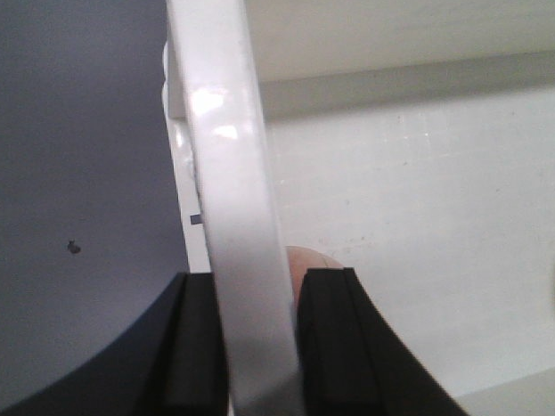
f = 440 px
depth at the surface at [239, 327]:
8.8 cm.
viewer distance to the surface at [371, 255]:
33.5 cm.
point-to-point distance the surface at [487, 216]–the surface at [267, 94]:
20.2 cm.
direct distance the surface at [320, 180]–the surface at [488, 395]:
21.7 cm.
